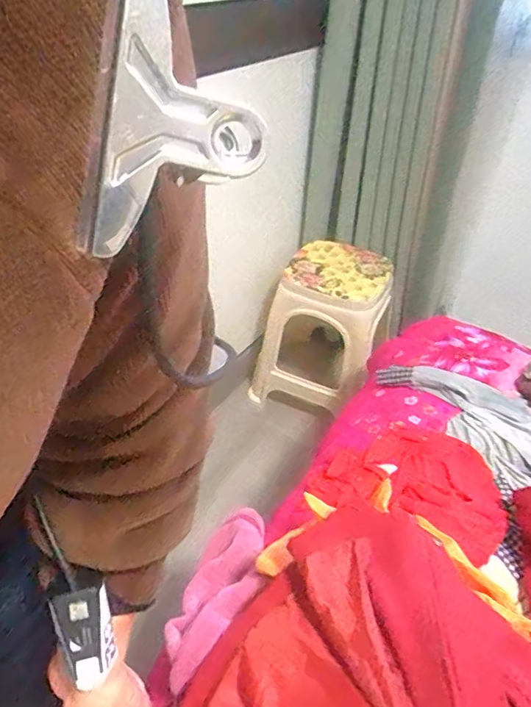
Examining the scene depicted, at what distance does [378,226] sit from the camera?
163.1 centimetres

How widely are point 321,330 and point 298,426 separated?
0.388m

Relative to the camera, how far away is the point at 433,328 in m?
1.138

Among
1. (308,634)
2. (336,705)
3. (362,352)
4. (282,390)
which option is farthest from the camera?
(282,390)

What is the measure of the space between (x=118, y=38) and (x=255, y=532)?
68.3 centimetres

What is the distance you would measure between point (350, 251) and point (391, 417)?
79.1 cm

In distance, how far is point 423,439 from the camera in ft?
2.682

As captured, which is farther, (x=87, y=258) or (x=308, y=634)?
(x=308, y=634)

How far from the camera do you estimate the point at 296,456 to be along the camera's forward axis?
159.0 centimetres

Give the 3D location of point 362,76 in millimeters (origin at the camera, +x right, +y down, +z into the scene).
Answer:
(227, -647, 1207)

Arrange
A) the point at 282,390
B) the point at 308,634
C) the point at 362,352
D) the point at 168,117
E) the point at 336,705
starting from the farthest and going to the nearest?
the point at 282,390 → the point at 362,352 → the point at 308,634 → the point at 336,705 → the point at 168,117

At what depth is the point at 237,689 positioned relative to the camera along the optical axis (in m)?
0.484

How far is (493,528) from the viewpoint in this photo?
0.686m

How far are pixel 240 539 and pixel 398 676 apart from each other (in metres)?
0.296

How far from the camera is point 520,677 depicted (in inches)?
16.91

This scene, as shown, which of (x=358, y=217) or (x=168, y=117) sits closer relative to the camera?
(x=168, y=117)

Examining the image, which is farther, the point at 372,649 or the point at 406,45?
the point at 406,45

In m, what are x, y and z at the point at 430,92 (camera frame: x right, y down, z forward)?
(0.349, -0.552, 1.095)

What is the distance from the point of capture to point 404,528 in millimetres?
538

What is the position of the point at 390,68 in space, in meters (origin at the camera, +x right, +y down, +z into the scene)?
(0.280, -0.636, 1.157)

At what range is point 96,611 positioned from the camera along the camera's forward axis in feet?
1.088

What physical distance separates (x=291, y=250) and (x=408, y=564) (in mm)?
1113

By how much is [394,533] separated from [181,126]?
495 mm
